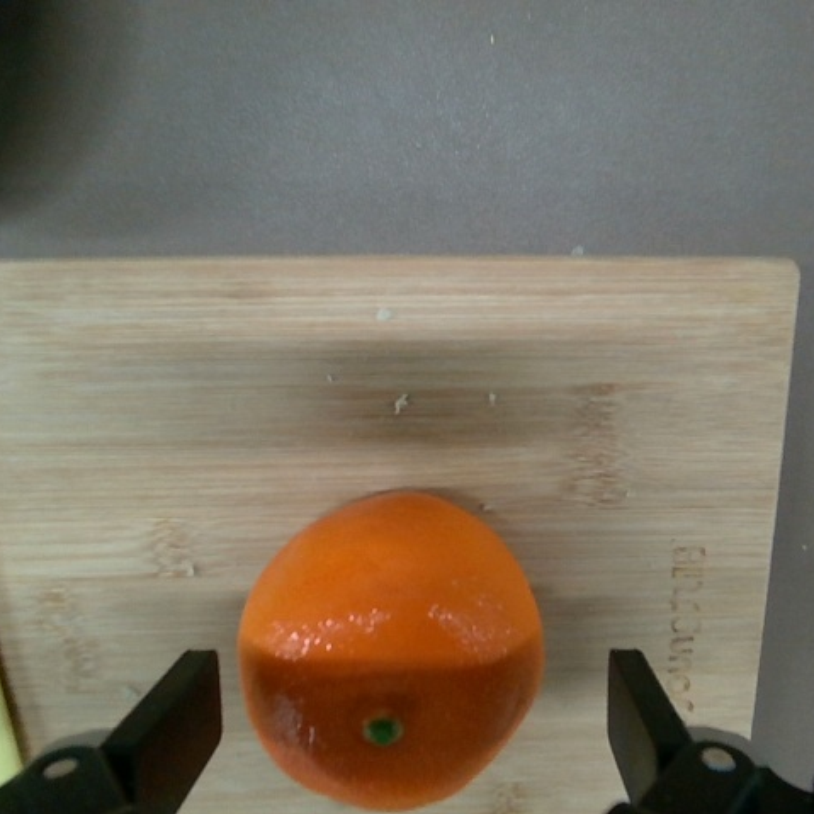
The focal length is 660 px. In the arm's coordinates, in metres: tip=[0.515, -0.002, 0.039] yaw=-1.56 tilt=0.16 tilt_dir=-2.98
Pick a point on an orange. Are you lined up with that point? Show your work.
Orange: at (390, 644)
Spot straight below the gripper: (416, 664)
Offset right in the picture ≈ -0.005 m
Offset up in the picture ≈ 0.020 m
Picture right, in the arm's axes = (cos(yaw), sin(yaw)) = (cos(-1.56), sin(-1.56)) = (0.011, -1.000)
Picture up, in the arm's axes = (-sin(yaw), cos(yaw)) = (1.000, 0.011)
Move = offset right × picture right + offset up × picture up = -0.005 × (0.011, -1.000) + 0.020 × (1.000, 0.011) = (0.020, 0.005) m
Target = tip + move = (0.515, -0.002) + (0.020, 0.005) = (0.535, 0.003) m
Length of the move = √(0.020² + 0.005²) = 0.021 m
Lined up (within 0.02 m)? 0.021 ≥ 0.02, so no
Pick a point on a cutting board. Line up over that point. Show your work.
Cutting board: at (167, 415)
Spot straight below the gripper: (416, 664)
Offset right in the picture ≈ -0.068 m
Offset up in the picture ≈ 0.058 m
Picture right, in the arm's axes = (cos(yaw), sin(yaw)) = (cos(-1.56), sin(-1.56)) = (0.011, -1.000)
Picture up, in the arm's axes = (-sin(yaw), cos(yaw)) = (1.000, 0.011)
Move = offset right × picture right + offset up × picture up = -0.068 × (0.011, -1.000) + 0.058 × (1.000, 0.011) = (0.057, 0.069) m
Target = tip + move = (0.515, -0.002) + (0.057, 0.069) = (0.572, 0.067) m
Length of the move = √(0.057² + 0.069²) = 0.089 m
Lined up already (within 0.02 m)? 0.089 ≥ 0.02, so no
